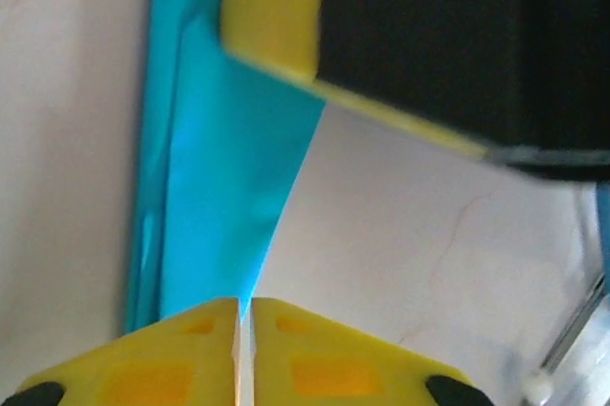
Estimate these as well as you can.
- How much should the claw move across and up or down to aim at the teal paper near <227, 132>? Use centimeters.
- 0.4 cm left / 1.6 cm up
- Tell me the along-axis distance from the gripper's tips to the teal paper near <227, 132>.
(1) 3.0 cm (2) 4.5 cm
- (2)
